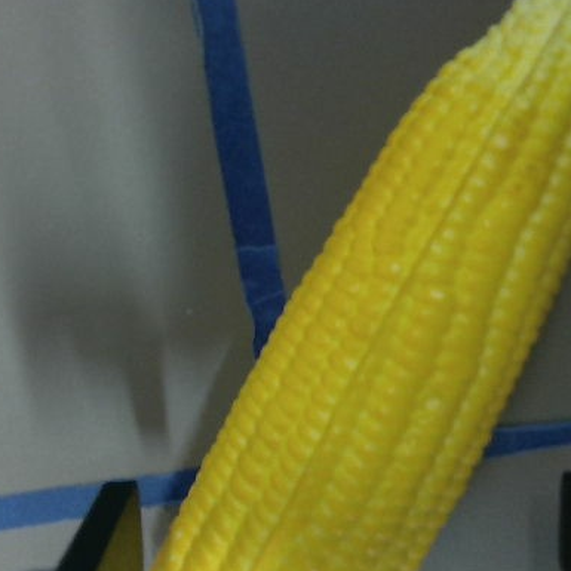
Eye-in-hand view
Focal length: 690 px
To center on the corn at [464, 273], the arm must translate right.
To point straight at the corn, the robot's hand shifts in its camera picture up.
